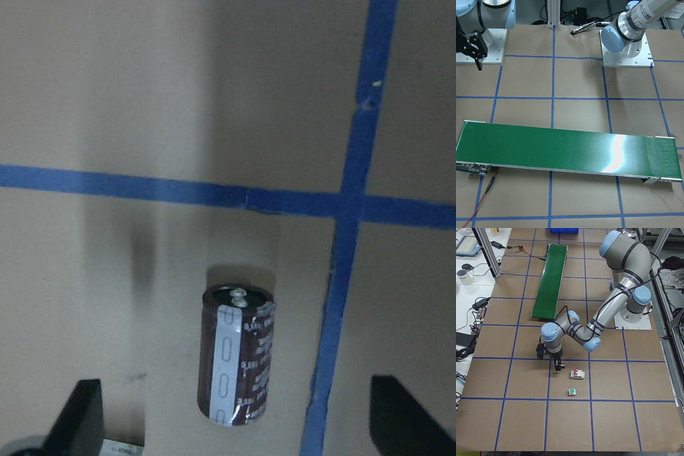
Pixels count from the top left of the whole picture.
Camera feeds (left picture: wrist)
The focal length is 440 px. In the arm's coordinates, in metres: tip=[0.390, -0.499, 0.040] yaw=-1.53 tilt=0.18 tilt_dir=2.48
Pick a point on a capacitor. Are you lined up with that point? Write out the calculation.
Capacitor: at (238, 353)
Going straight down, the gripper lands at: (233, 372)
Gap right in the picture ≈ 0.001 m
Gap up in the picture ≈ 0.008 m
Picture right, in the arm's axes = (cos(yaw), sin(yaw)) = (cos(-1.53), sin(-1.53)) = (0.041, -0.999)
Picture up, in the arm's axes = (-sin(yaw), cos(yaw)) = (0.999, 0.041)
Move = gap right × picture right + gap up × picture up = 0.001 × (0.041, -0.999) + 0.008 × (0.999, 0.041) = (0.008, -0.001) m
Goal = tip + move = (0.390, -0.499) + (0.008, -0.001) = (0.398, -0.500) m
Length of the move = √(0.008² + (-0.001)²) = 0.008 m
Lined up (within 0.02 m)? 0.008 < 0.02, so yes
